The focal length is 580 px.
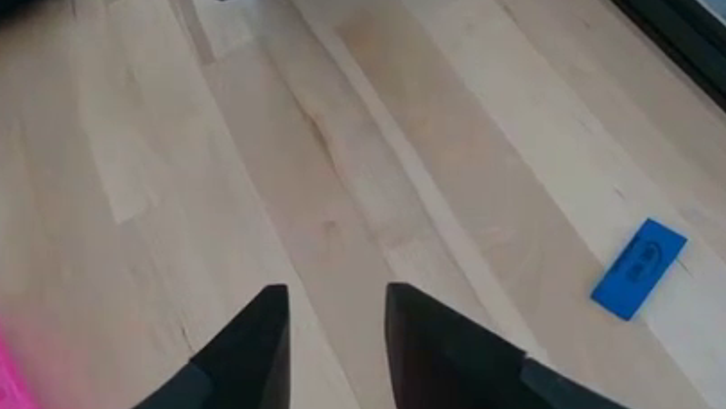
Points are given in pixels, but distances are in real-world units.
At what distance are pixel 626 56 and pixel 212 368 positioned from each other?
0.34 metres

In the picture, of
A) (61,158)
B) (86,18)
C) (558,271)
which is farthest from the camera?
(86,18)

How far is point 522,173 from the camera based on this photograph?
334 mm

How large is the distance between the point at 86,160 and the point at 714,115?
1.246ft

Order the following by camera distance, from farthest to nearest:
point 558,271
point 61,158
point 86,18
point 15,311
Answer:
point 86,18
point 61,158
point 15,311
point 558,271

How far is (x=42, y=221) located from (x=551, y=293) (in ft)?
1.05

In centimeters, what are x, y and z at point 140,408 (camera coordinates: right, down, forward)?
(-2.3, 2.1, 5.8)

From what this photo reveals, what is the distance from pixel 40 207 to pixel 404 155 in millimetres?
250

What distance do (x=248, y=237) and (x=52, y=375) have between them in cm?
14.5

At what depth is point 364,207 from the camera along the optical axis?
340mm

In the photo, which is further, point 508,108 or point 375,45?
point 375,45

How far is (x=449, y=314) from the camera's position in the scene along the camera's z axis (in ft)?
0.30

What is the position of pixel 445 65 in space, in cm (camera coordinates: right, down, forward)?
(4.9, -8.6, 36.9)

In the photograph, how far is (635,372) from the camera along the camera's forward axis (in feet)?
0.94

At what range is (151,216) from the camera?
35.9 centimetres

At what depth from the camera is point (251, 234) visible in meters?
0.34

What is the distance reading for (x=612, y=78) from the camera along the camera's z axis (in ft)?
1.14

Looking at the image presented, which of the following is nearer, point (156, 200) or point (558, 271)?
point (558, 271)

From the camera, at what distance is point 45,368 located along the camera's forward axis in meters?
0.33

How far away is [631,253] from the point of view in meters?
0.30

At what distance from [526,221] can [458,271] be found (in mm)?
45

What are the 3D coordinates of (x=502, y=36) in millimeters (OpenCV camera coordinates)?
(84, -102, 371)

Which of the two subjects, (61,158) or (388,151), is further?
(61,158)
